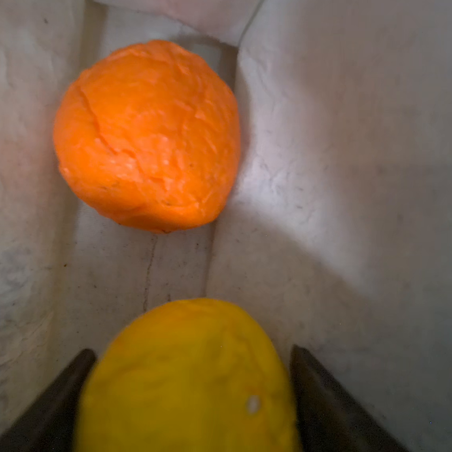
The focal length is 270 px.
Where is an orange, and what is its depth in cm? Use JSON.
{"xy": [146, 134], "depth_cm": 9.4}
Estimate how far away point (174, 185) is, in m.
0.10
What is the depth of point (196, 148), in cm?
9.9
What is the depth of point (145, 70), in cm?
9.8
